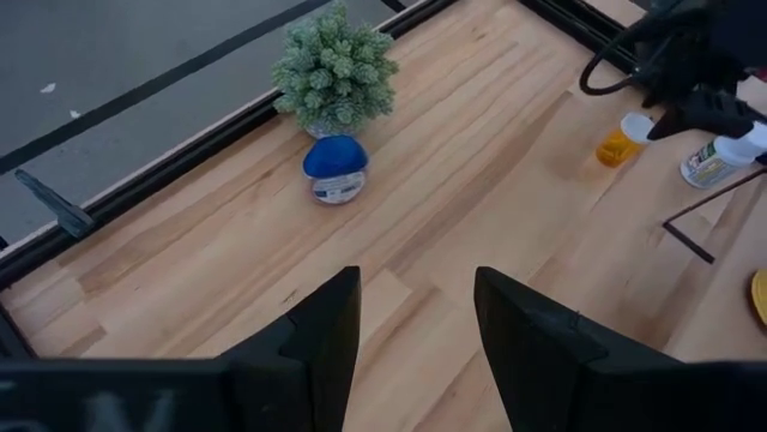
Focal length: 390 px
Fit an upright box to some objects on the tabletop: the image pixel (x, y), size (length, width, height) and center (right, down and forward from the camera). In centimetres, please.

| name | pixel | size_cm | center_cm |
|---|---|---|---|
| blue dental floss container | [336, 166] | [6.5, 4.0, 9.3] | [-5.4, -4.3, 44.1] |

